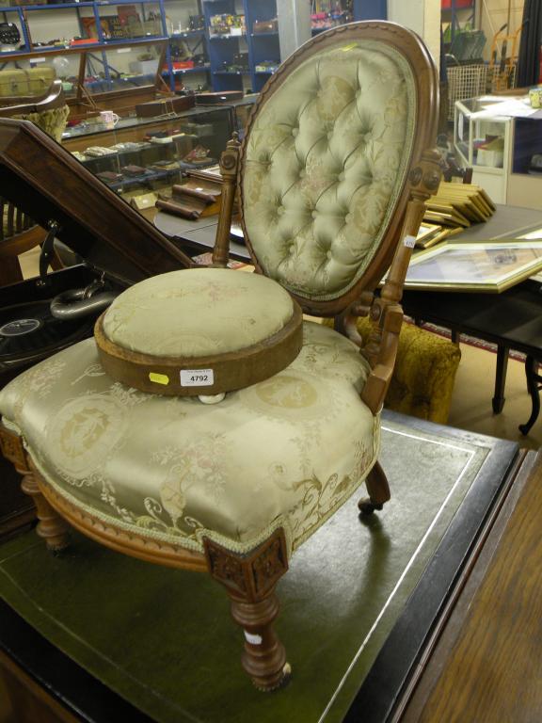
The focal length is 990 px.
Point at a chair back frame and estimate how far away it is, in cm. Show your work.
Position in the image: (418, 146)
Edge pixels: (302, 307), (387, 22)
Size in pixels = sqrt((387 - 302)^2 + (307 - 22)^2) = 297 px
Actual size ≈ 48.0 cm
Distance from the camera = focal length * actual size / size in pixels = 990 * 48.0 / 297 = 160.0 cm
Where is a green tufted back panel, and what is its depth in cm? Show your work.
Position in the image: (327, 166)
Edge pixels: (292, 290), (365, 41)
Size in pixels = sqrt((365 - 292)^2 + (290 - 41)^2) = 259 px
Actual size ≈ 43.6 cm
Distance from the camera = focal length * actual size / size in pixels = 990 * 43.6 / 259 = 166.7 cm
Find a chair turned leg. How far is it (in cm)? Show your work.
Position in the image: (255, 604)
Edge pixels: (246, 555), (272, 689)
Size in pixels = sqrt((272 - 246)^2 + (689 - 555)^2) = 136 px
Actual size ≈ 19.1 cm
Distance from the camera = focal length * actual size / size in pixels = 990 * 19.1 / 136 = 139.0 cm
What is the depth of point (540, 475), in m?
1.867
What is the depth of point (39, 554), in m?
1.792
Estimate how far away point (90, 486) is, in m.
1.415
